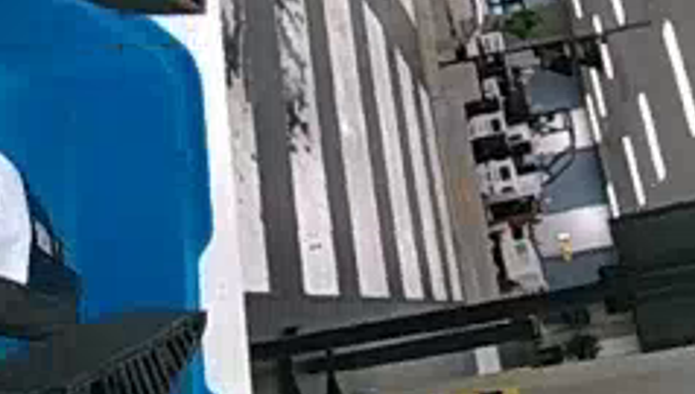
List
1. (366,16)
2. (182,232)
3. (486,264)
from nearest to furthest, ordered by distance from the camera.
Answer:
(182,232), (366,16), (486,264)

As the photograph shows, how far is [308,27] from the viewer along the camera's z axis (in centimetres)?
331.2

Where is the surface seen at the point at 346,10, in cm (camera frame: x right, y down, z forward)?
(-0.4, -122.4, 411.0)

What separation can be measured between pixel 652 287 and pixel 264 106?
1683mm

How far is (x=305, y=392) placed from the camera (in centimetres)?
239.8

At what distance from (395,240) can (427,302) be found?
2.755 ft

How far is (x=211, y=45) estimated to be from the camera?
58.9 cm

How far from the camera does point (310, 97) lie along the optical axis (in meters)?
3.149

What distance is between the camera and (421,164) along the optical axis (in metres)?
5.566

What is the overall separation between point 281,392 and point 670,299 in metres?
1.399

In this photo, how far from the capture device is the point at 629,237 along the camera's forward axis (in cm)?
151.9

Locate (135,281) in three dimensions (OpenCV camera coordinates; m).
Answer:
(-0.113, 0.045, 0.363)

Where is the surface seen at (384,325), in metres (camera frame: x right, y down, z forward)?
(0.095, 0.319, 1.604)

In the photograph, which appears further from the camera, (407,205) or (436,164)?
(436,164)

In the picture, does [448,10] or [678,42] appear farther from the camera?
[448,10]

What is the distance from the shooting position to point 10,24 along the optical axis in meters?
0.321

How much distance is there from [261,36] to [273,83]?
0.662 feet

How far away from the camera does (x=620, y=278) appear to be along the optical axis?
1432 mm

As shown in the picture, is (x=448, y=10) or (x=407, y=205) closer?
(x=407, y=205)

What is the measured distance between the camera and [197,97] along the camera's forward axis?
39.5 cm

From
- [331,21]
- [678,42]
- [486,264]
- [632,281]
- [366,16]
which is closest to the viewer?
[632,281]

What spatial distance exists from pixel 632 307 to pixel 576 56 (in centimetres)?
582.0

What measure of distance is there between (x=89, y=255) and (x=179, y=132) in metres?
0.083
